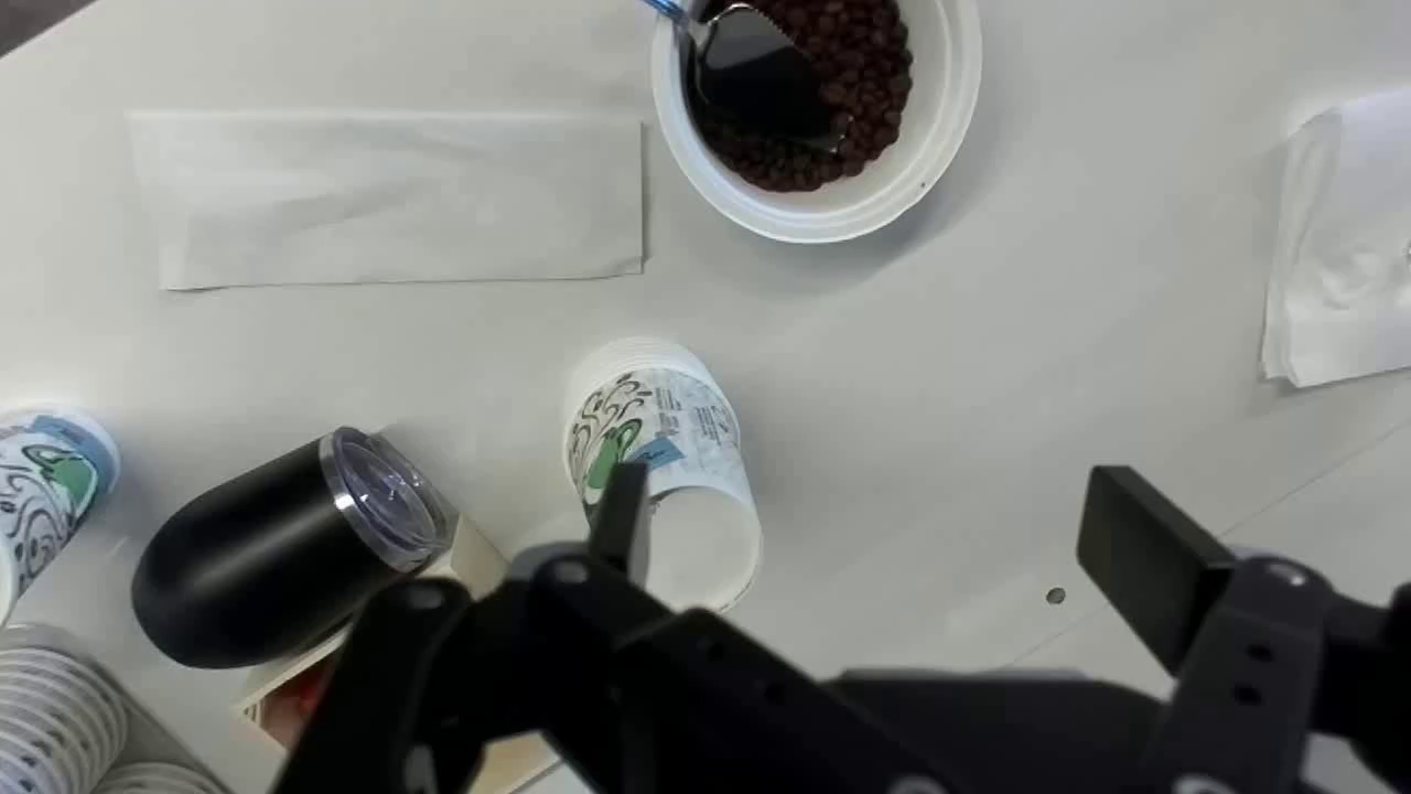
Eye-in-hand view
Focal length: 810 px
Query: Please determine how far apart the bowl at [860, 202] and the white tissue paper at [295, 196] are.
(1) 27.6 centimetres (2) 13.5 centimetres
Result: (1)
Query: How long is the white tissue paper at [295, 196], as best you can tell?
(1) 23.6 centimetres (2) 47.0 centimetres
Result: (1)
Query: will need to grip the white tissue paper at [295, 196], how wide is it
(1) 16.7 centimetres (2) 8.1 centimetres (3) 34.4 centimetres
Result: (2)
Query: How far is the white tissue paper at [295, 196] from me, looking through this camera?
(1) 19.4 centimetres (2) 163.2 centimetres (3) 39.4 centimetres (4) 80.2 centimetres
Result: (3)
